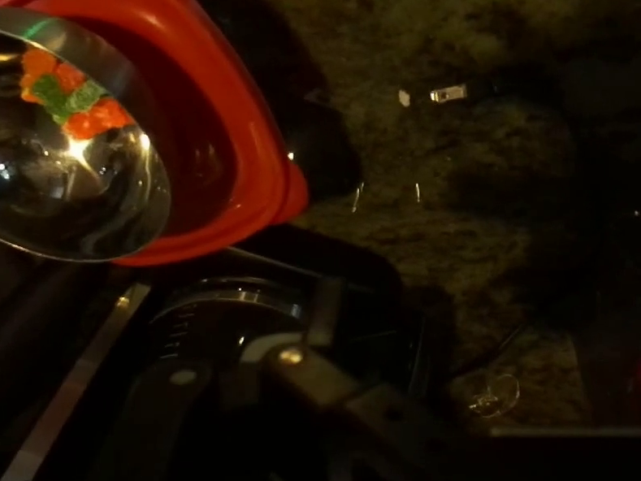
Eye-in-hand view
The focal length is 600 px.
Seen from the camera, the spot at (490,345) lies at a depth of 50.4 cm.
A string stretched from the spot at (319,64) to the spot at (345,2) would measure 4.2 cm.
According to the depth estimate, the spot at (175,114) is 29.4 cm from the camera.
